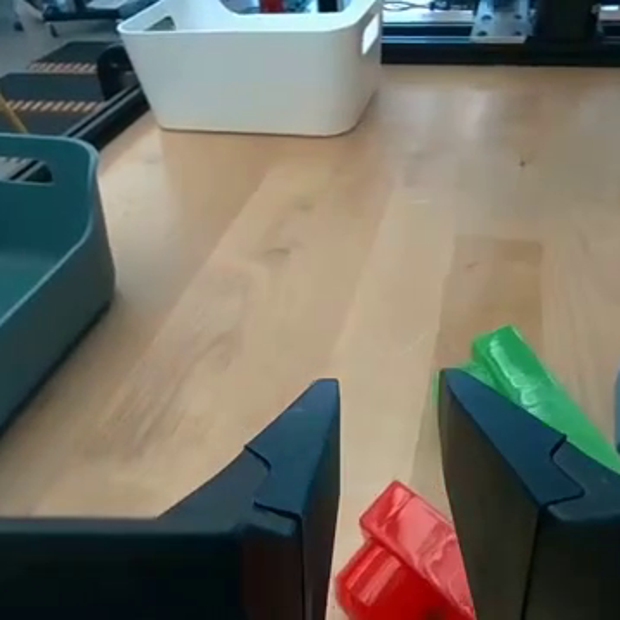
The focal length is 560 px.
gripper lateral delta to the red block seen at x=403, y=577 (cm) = right: 1.2
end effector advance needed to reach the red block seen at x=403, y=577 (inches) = 1.1
